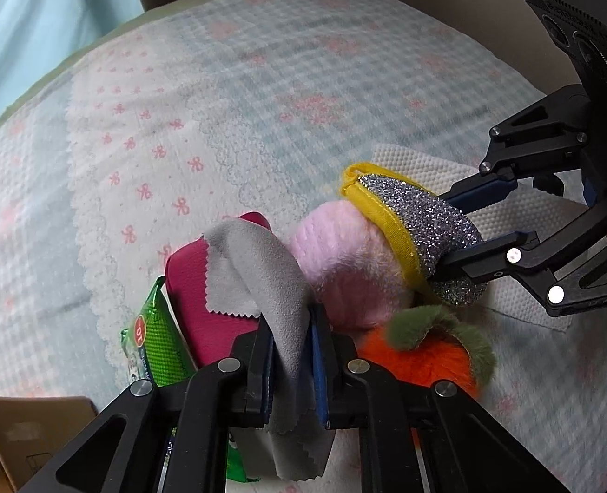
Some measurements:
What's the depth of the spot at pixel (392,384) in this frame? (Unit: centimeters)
6.8 centimeters

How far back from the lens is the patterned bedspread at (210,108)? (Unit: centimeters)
22.9 centimeters

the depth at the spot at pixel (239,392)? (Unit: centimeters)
7.0 centimeters

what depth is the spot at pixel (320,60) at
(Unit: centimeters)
25.6 centimeters

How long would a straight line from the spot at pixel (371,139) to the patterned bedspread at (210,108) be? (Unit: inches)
5.7 inches

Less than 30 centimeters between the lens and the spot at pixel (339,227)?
yes

